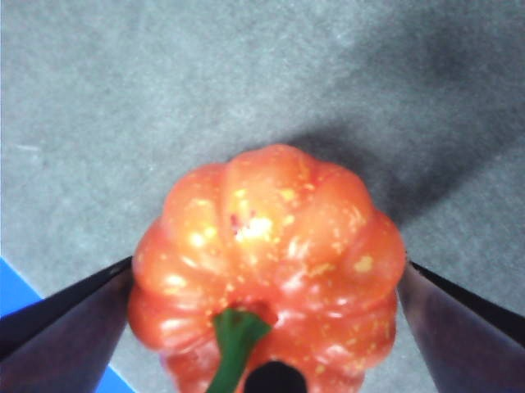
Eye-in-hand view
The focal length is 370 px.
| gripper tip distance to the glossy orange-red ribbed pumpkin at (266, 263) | 45 mm |
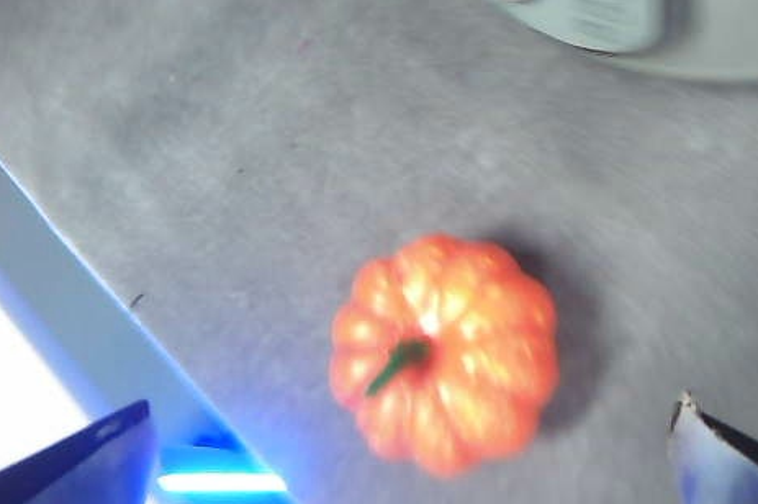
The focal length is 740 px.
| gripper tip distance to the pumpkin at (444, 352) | 117 mm |
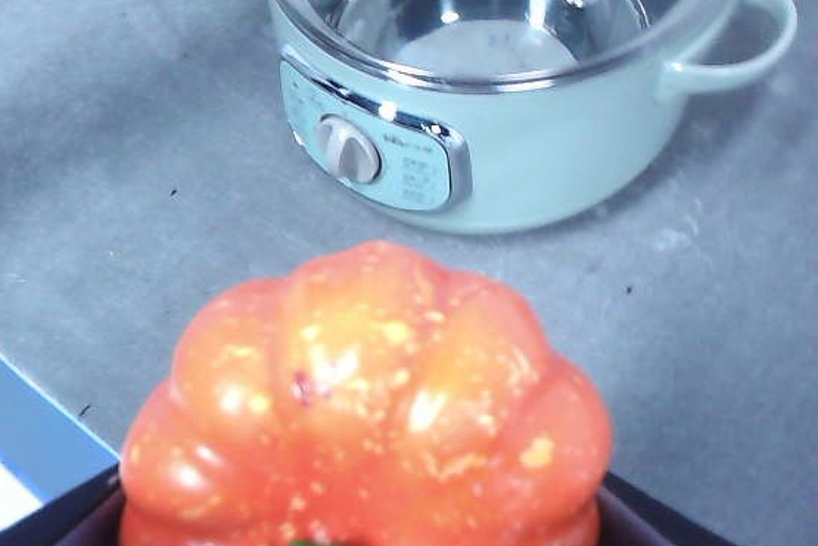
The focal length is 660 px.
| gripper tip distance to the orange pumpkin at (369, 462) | 43 mm |
